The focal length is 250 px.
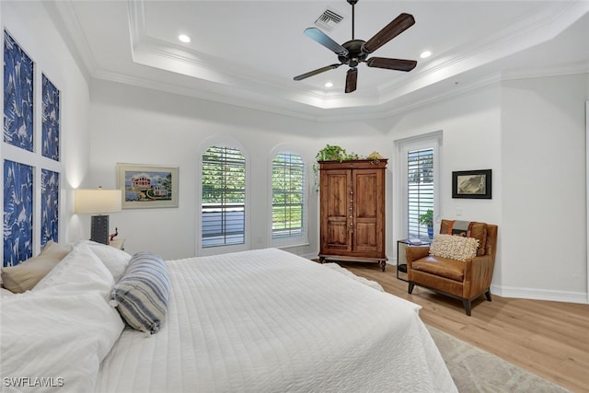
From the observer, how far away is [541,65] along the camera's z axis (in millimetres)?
3139

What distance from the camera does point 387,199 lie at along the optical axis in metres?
4.84

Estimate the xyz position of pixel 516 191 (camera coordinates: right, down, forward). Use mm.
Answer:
(2889, -60, 3305)

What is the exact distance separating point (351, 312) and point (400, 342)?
0.29m

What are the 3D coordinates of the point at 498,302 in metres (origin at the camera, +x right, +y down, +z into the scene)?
(2.51, 1.30, 3.12)

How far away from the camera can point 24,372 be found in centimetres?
71

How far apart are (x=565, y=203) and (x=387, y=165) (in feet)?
7.95

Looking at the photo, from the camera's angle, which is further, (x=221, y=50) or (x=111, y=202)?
(x=221, y=50)

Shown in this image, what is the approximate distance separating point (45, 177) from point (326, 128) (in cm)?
435

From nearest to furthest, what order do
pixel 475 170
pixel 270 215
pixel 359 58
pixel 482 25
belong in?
1. pixel 359 58
2. pixel 482 25
3. pixel 475 170
4. pixel 270 215

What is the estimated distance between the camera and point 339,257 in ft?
14.9

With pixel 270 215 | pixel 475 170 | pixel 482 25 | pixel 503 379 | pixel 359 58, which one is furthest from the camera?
pixel 270 215

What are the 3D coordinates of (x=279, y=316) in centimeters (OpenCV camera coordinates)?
(-8, 63, 135)

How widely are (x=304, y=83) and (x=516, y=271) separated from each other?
4085mm

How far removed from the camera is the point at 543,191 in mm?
3232

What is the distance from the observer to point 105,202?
2.56 meters

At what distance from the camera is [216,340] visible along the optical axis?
112cm

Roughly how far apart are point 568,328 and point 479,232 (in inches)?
46.3

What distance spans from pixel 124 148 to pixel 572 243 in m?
5.88

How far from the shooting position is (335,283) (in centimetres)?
180

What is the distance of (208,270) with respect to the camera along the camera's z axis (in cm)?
215

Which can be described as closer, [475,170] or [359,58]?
[359,58]
